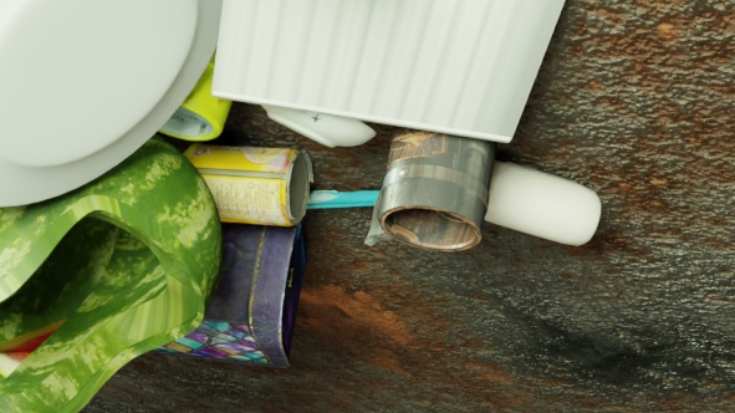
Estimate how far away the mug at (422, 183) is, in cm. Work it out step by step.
Edge pixels: (379, 190), (489, 190)
True size ≈ 8.2 cm
Size in pixels = 489 − 379 = 110 px
Focal length ≈ 1140 px
Depth = focal length × true size ÷ size in pixels = 1140 × 8.2 ÷ 110 = 85.0 cm
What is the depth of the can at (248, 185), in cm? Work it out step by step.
Edge pixels: (185, 154), (310, 159)
True size ≈ 10.8 cm
Size in pixels = √((310 − 185)² + (159 − 154)²) = 125 px
Depth = focal length × true size ÷ size in pixels = 1140 × 10.8 ÷ 125 = 98.5 cm
